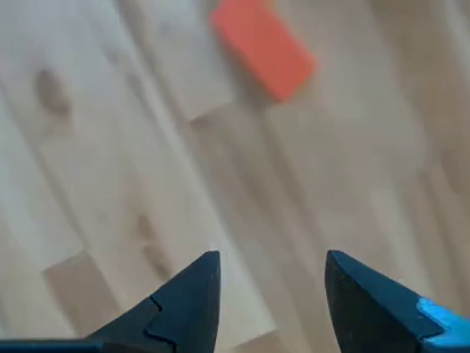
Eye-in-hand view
### In the tool frame, where vertically is the red block at x=262, y=47 compared with the gripper's line of pointing?
2.6 inches up.

### Would the gripper still be short of the red block at x=262, y=47 after advancing 3 inches in the direction it points? Return a boolean.
True

